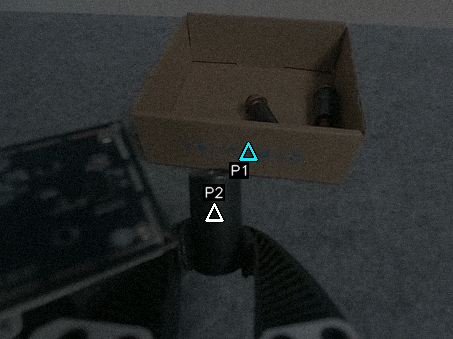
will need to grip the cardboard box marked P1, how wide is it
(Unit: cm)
about 15 cm
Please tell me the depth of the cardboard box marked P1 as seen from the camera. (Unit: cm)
about 22 cm
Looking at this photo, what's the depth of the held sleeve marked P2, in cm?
about 11 cm
